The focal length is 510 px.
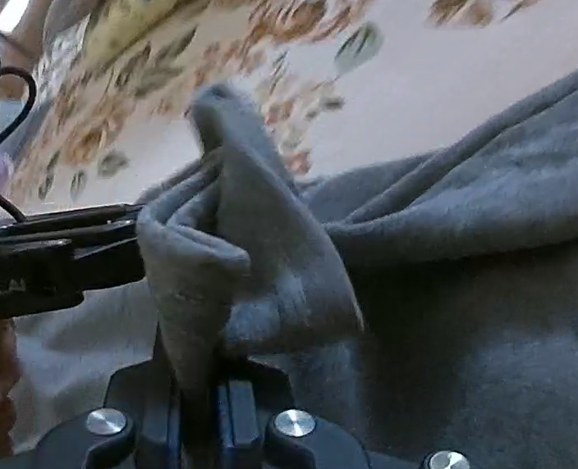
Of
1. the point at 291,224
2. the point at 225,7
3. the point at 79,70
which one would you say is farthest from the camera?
the point at 79,70

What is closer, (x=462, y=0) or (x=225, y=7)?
(x=462, y=0)

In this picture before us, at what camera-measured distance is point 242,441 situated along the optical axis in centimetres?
7.9

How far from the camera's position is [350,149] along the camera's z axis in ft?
0.993

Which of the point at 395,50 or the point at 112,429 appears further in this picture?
the point at 395,50

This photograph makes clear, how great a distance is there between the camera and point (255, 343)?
0.107 metres

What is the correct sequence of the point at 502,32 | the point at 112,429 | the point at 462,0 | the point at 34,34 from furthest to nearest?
the point at 34,34
the point at 462,0
the point at 502,32
the point at 112,429

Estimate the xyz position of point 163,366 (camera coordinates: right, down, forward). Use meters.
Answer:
(-0.025, 0.028, 0.100)

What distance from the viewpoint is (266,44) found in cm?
45.2

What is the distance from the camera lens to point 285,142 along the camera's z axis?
351mm

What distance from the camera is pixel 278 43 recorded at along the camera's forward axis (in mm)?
437

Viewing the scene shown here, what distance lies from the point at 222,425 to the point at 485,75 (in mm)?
246

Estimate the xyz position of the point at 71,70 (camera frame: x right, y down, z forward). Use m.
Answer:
(-0.451, -0.346, 0.949)

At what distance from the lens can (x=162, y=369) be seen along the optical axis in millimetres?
99

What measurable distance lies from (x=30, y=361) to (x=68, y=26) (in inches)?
23.89

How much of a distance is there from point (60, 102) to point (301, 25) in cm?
64.0

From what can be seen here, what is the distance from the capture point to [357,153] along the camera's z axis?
0.296m

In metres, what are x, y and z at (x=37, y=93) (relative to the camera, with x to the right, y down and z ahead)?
(-0.560, -0.316, 1.004)

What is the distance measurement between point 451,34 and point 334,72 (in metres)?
0.097

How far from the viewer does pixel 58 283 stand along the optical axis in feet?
0.405

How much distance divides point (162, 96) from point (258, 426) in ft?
1.704

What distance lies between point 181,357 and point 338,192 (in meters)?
0.156
